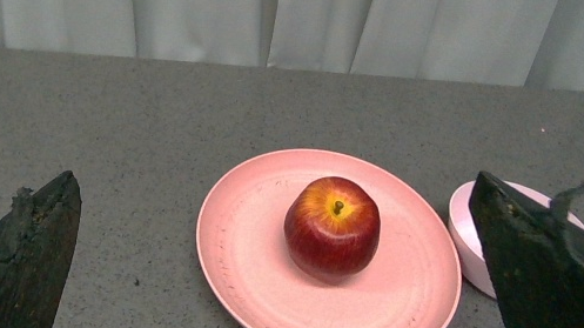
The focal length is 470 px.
> is the apple over 5.8 centimeters wide
(yes/no)
Yes
> Range to the apple?
About 37.0 centimeters from the camera.
> how far away is the salmon-pink plate from the camera in this shot
37.5 centimeters or so.
